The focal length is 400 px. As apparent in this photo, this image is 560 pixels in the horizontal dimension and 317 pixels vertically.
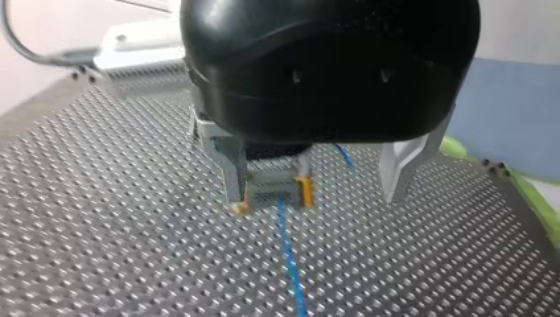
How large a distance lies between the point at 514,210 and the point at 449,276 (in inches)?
9.74

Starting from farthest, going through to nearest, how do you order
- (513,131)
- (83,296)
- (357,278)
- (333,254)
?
(513,131), (333,254), (357,278), (83,296)

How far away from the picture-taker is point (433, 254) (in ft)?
1.63

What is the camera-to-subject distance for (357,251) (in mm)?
474

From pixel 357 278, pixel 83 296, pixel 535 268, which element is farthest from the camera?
pixel 535 268

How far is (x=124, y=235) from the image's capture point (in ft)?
1.37

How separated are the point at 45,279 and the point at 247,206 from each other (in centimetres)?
19.8

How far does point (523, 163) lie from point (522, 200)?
16.1 centimetres

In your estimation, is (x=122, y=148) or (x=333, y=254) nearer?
(x=333, y=254)

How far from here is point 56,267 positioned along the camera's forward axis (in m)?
0.37

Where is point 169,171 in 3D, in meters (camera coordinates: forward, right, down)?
(0.532, -0.150, 0.005)

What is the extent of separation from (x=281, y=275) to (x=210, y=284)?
0.245 ft

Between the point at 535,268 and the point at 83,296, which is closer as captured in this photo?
the point at 83,296

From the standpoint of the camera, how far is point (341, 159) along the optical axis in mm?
658

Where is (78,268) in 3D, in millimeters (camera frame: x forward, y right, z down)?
(376, -191, 95)

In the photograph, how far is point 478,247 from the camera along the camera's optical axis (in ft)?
1.74

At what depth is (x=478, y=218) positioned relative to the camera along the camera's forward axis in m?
0.59

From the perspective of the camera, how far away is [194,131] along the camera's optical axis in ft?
2.04

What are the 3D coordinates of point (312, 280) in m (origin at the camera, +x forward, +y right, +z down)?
(0.422, 0.030, 0.119)

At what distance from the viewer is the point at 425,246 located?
1.663 feet

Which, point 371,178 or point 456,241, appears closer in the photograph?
point 456,241

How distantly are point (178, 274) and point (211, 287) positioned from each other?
35 millimetres

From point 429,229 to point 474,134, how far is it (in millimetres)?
384
